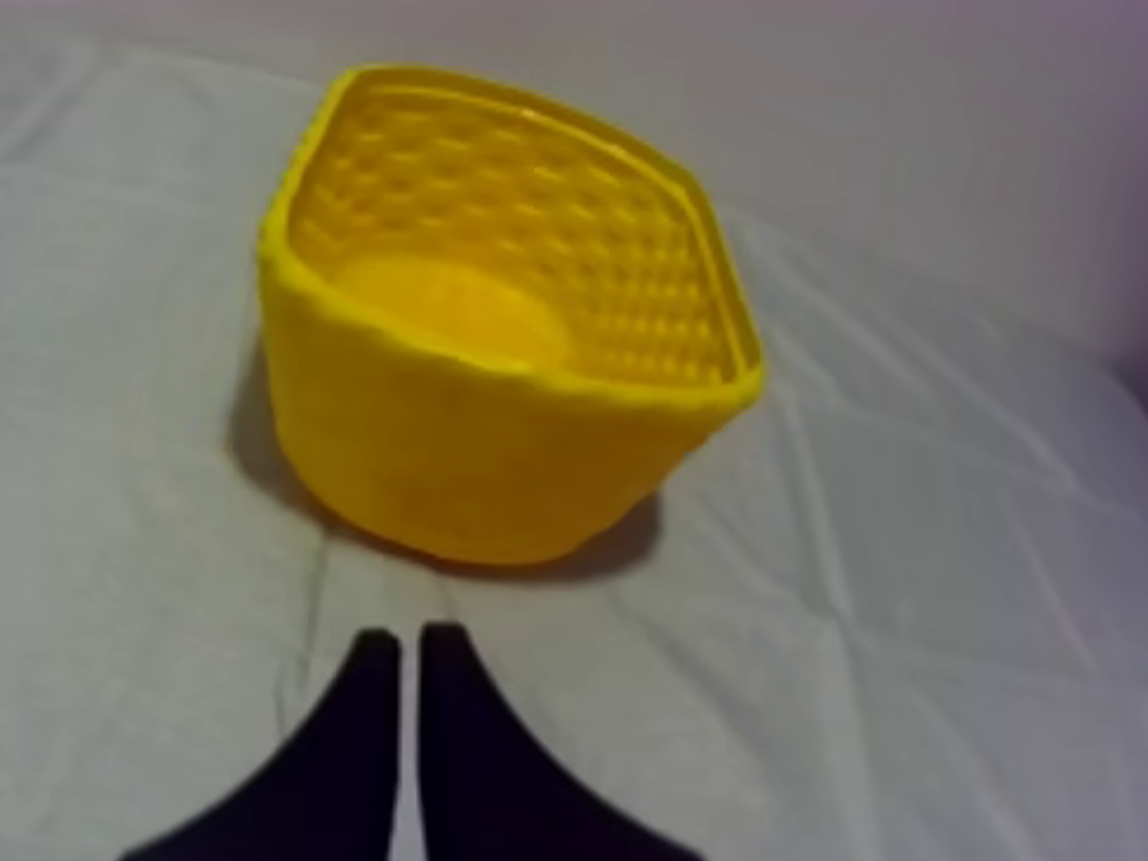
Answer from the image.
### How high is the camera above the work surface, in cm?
26.9

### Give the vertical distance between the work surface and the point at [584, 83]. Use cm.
4.9

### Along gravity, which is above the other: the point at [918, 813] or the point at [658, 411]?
point at [658, 411]

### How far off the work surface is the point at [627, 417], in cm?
10.0

